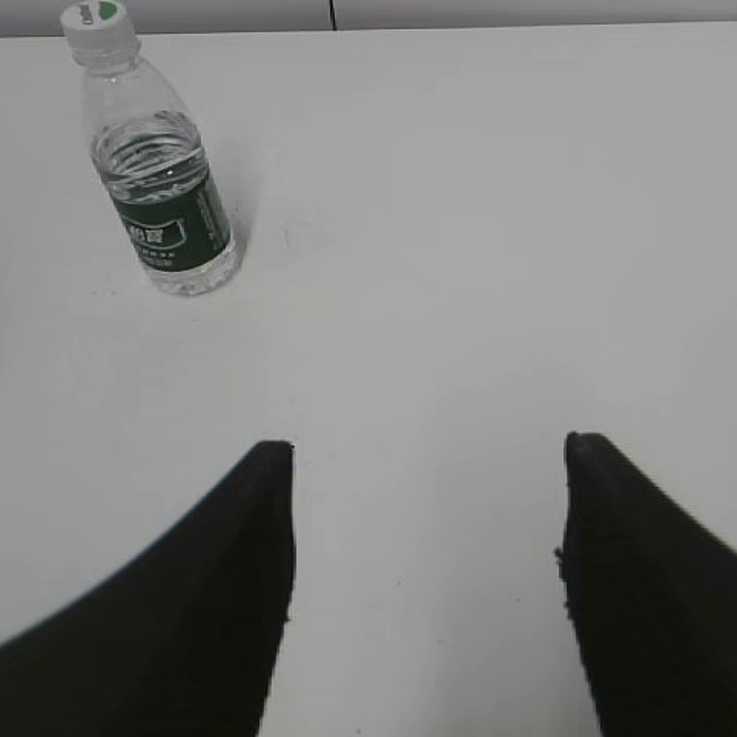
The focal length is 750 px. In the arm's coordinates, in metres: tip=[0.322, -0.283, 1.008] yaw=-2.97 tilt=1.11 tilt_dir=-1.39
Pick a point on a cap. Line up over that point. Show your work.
Cap: at (99, 26)
Spot straight below the gripper: below the picture
Offset right in the picture ~ -0.140 m
Offset up in the picture ~ 0.258 m
Picture right, in the arm's axes = (cos(yaw), sin(yaw)) = (cos(-2.97), sin(-2.97)) = (-0.985, -0.171)
Picture up, in the arm's axes = (-sin(yaw), cos(yaw)) = (0.171, -0.985)
Move = offset right * picture right + offset up * picture up = -0.140 * (-0.985, -0.171) + 0.258 * (0.171, -0.985) = (0.182, -0.230) m
New position = tip + move = (0.322, -0.283) + (0.182, -0.230) = (0.504, -0.513) m
Length of the move = sqrt(0.182**2 + (-0.230)**2) = 0.293 m
Lined up to begin with (within 0.02 m)? 0.293 >= 0.02, so no
